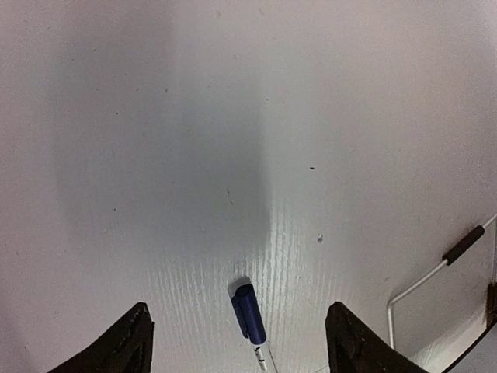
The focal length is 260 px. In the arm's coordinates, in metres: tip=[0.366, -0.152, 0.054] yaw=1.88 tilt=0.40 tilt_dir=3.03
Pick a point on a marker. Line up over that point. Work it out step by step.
Marker: at (244, 301)
Where the gripper would land: (226, 262)
Gap right in the picture ~ 0.009 m
Gap up in the picture ~ -0.024 m
Picture right, in the arm's axes = (cos(yaw), sin(yaw)) = (cos(1.88), sin(1.88)) = (-0.304, 0.953)
Picture up, in the arm's axes = (-sin(yaw), cos(yaw)) = (-0.953, -0.304)
Move = gap right * picture right + gap up * picture up = 0.009 * (-0.304, 0.953) + (-0.024) * (-0.953, -0.304) = (0.020, 0.016) m
New position = tip + move = (0.366, -0.152) + (0.020, 0.016) = (0.386, -0.136) m
Distance to move = sqrt(0.020**2 + 0.016**2) = 0.026 m
Lined up already (within 0.02 m)? 0.026 >= 0.02, so no
